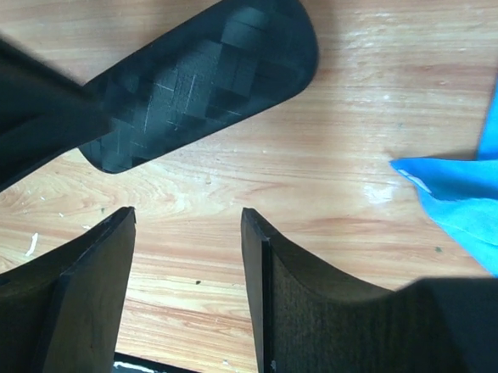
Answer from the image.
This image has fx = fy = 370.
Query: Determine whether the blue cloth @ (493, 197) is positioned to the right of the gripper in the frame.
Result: Yes.
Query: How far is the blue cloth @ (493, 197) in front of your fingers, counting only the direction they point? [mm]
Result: 30 mm.
